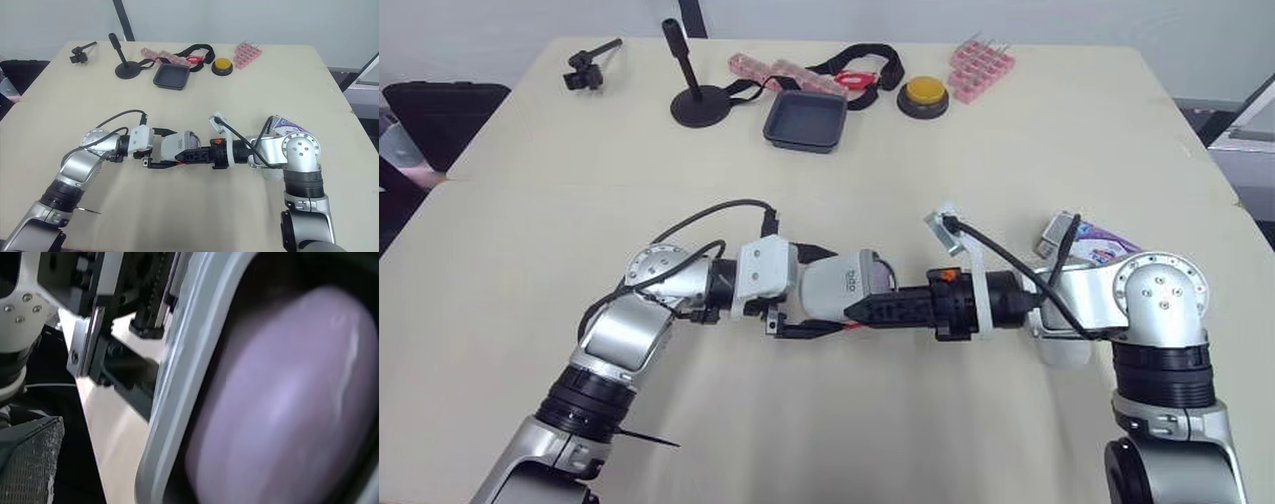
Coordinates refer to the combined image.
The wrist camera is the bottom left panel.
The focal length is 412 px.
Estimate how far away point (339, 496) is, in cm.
6.1
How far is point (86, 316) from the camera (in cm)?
13.4
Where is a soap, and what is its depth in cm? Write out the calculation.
Pixel: (286, 420)
Edge pixels: (210, 387), (359, 447)
Apparent span = sqrt((359 - 210)^2 + (447 - 387)^2) = 161 px
Actual span ≈ 2.2 cm
Distance = focal length * actual span / apparent span = 412 * 2.2 / 161 = 5.6 cm
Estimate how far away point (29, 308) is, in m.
0.214
